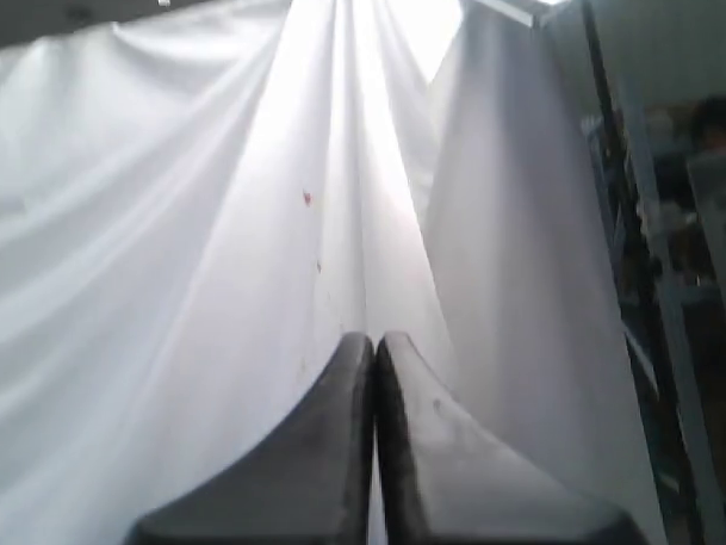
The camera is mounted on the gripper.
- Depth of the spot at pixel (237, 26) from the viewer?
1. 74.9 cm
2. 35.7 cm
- 1. 74.9 cm
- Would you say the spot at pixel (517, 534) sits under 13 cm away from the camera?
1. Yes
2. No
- 1. Yes
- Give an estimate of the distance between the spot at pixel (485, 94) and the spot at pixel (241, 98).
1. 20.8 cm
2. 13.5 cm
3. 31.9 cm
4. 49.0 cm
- 3. 31.9 cm
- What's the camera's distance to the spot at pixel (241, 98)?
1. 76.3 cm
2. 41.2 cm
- 1. 76.3 cm
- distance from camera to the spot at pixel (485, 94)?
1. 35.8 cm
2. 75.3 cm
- 2. 75.3 cm
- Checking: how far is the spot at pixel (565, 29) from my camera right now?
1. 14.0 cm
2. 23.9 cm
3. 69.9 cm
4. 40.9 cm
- 3. 69.9 cm
